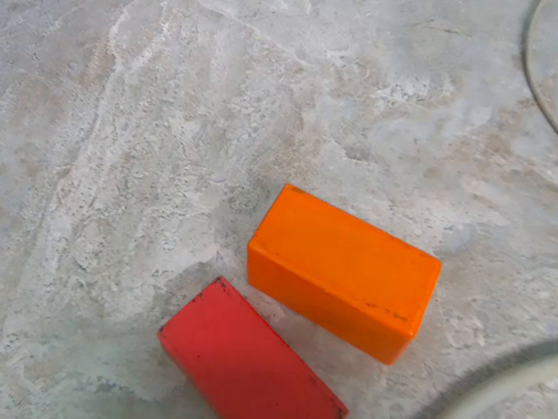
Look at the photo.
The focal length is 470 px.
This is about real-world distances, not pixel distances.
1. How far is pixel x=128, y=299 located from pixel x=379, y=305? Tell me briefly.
Roughly 9.2 centimeters.
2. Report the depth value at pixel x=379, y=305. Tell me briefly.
Estimated at 14.8 centimeters.
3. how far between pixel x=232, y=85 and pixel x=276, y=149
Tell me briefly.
About 4.4 centimeters apart.
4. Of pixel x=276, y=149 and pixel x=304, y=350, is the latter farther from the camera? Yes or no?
no
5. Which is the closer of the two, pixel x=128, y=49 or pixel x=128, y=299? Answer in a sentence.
It's pixel x=128, y=299.
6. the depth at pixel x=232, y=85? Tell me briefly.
Maybe 23.4 centimeters.
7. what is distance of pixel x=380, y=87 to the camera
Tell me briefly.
Depth: 23.8 centimeters.
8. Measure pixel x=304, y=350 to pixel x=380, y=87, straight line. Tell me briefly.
Estimated: 13.3 centimeters.
